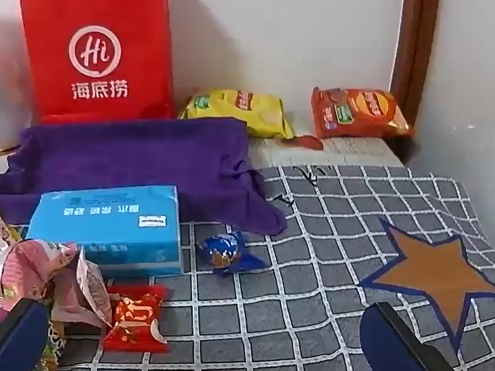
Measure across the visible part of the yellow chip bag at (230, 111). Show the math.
Real span ≈ 16.6 cm
Endpoints: (186, 105), (285, 119)
Span in pixels = √((285 − 186)² + (119 − 105)²) = 100 px
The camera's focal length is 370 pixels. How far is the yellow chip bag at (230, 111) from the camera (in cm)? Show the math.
Distance = focal length × real span ÷ span in pixels = 370 × 16.6 ÷ 100 = 61.4 cm
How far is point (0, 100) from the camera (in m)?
0.532
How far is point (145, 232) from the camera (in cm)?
34.0
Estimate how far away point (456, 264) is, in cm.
35.7
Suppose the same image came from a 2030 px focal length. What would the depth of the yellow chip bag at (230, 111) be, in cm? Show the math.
Distance = focal length × real span ÷ span in pixels = 2030 × 16.6 ÷ 100 = 337.0 cm
